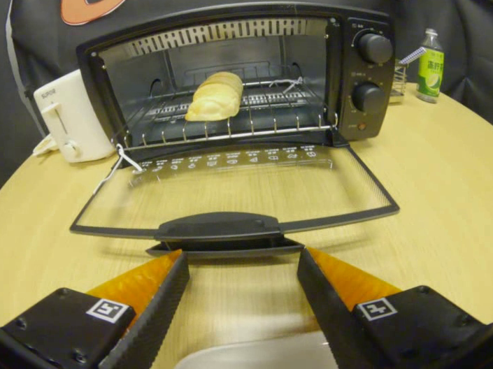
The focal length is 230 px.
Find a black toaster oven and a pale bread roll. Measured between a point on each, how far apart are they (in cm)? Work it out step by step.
Black toaster oven: at (364, 76), depth ≈ 18.6 cm
Pale bread roll: at (214, 97), depth ≈ 19.0 cm
Difference across the image ≈ 15.0 cm
Depth difference = 19.0 − 18.6 = 0.4 cm
Total distance = √(difference across the image² + depth difference²) = √(15.0² + 0.4²) = 15.0 cm
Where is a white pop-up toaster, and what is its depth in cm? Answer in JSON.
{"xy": [72, 116], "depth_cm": 23.6}
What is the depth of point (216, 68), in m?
0.379
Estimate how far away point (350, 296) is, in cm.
8.0
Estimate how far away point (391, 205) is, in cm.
12.7
